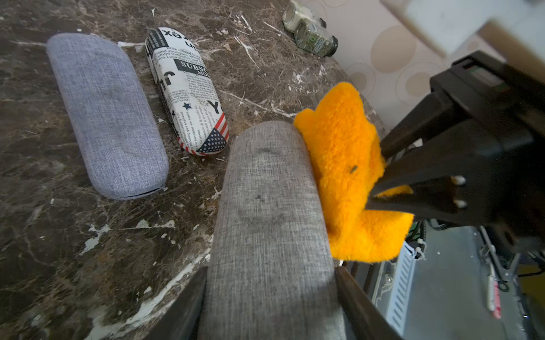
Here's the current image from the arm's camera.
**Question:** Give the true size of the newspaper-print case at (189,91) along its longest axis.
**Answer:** 16.0 centimetres

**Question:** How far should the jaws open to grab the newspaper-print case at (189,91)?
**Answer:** 6.3 centimetres

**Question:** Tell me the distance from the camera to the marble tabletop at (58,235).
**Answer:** 14.8 centimetres

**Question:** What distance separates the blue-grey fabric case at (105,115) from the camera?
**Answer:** 16.0 centimetres

